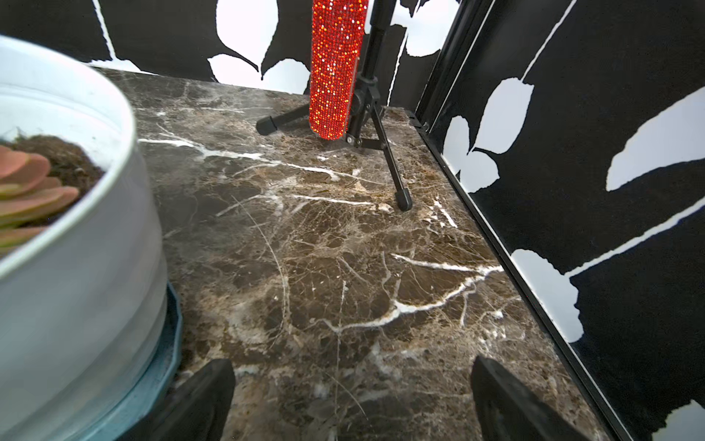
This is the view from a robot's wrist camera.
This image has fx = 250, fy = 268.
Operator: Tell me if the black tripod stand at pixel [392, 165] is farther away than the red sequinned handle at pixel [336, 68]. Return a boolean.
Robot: true
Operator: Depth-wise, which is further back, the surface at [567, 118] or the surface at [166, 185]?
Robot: the surface at [567, 118]
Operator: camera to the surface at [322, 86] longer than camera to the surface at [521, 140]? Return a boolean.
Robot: false
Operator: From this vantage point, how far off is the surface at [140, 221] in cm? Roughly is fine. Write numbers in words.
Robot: eight centimetres
